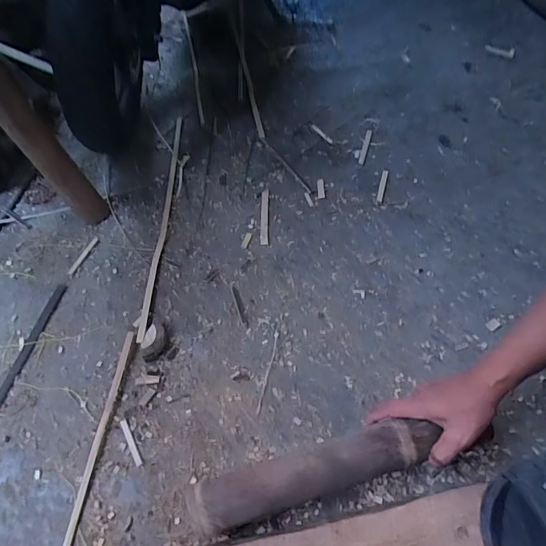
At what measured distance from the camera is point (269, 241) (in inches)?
32.06

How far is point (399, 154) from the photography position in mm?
916

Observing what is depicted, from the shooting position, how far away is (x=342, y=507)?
558mm

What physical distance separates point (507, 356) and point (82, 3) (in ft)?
2.719

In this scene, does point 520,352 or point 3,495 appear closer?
point 520,352

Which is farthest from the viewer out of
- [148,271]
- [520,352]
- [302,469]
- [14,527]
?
[148,271]

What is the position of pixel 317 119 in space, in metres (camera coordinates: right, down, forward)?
(0.106, -0.369, 1.022)

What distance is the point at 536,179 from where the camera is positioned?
33.61 inches

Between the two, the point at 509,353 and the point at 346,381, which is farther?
the point at 346,381

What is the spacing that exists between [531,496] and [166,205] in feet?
2.477

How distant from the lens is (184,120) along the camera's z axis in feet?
3.357

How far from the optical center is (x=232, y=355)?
0.686m

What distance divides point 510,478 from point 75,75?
88.0 cm

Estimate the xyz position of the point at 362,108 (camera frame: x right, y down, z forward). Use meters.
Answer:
(0.205, -0.377, 0.974)

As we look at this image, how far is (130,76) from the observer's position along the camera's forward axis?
3.017 feet

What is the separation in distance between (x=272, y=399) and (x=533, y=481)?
33.7cm

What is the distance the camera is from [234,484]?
0.500m

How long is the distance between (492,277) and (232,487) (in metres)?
0.544

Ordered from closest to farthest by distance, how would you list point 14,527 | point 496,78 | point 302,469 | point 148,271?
point 302,469 → point 14,527 → point 148,271 → point 496,78

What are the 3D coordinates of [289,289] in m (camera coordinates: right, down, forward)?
(0.030, 0.030, 0.746)

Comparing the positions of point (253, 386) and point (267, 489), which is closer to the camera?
point (267, 489)

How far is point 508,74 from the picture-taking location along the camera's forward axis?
1.063m

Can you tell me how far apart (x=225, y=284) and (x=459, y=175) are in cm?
53.6
